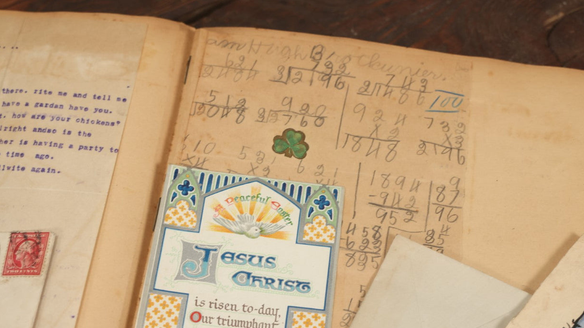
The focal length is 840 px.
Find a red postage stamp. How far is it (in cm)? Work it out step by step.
Location: (26, 254)
Edge pixels: (10, 275), (41, 232)
Apparent size = sqrt((41 - 10)^2 + (275 - 232)^2) = 53 px
True size ≈ 2.7 cm
Depth = focal length * true size / apparent size = 840 * 2.7 / 53 = 42.8 cm
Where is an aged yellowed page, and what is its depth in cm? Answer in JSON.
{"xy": [427, 149], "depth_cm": 45.6}
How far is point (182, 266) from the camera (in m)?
0.431
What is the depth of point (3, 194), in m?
0.436
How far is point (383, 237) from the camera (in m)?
0.444
